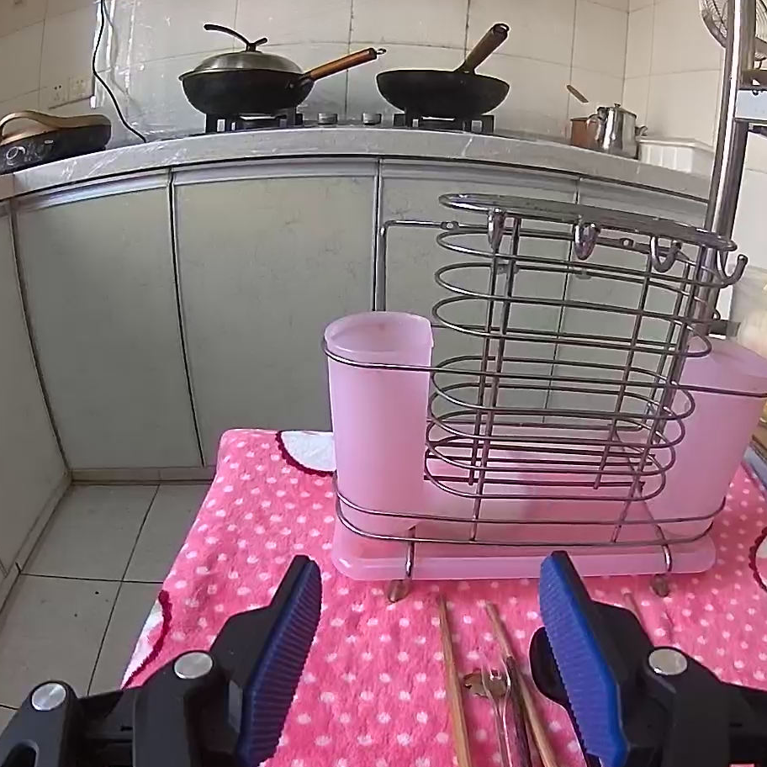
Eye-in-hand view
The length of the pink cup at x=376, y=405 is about 13.5 cm.
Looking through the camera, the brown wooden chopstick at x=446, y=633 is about 30.2 cm away.
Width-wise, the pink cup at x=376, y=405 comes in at 5.2 cm.
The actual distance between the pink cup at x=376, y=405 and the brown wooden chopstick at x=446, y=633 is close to 14.5 cm.
